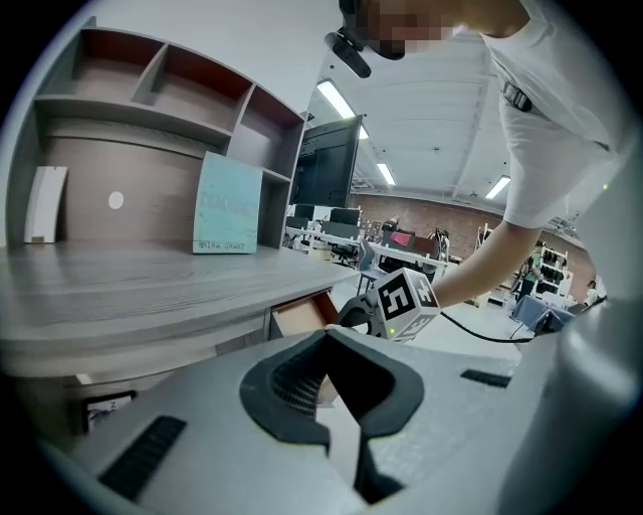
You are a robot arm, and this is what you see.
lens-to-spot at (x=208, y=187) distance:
30.0 centimetres
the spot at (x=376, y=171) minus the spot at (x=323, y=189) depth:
271.9 centimetres
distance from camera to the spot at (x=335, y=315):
41.5 centimetres
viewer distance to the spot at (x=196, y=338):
15.8 centimetres
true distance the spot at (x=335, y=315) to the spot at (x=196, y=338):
33.6 centimetres
